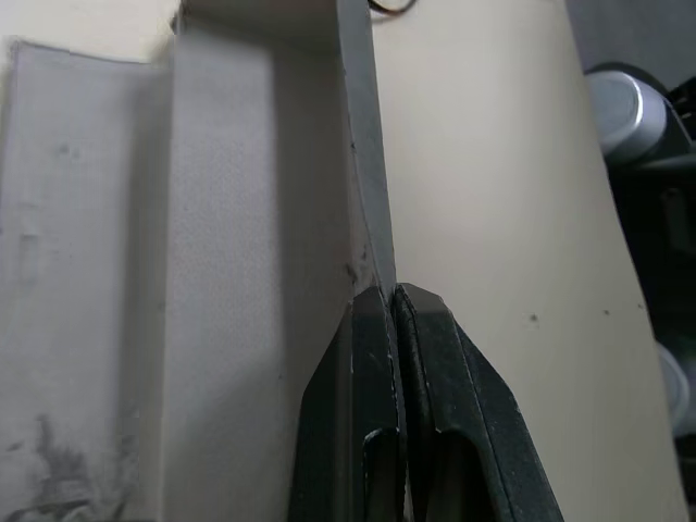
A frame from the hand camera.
<question>By what amount is the surface at (77, 335) deeper than the surface at (473, 435)?
A. 9.4 cm B. 5.0 cm</question>
<answer>B</answer>
<question>Where along the depth axis is the surface at (241, 432), counting from the camera?
A. 9.6 cm B. 16.3 cm</question>
<answer>A</answer>
<question>how far is it the surface at (449, 23) to the surface at (473, 435)
A. 14.1 cm B. 19.9 cm C. 28.1 cm D. 10.0 cm</question>
<answer>B</answer>
<question>i need the depth for the surface at (94, 185)
A. 6.7 cm B. 12.6 cm C. 3.6 cm D. 23.6 cm</question>
<answer>B</answer>
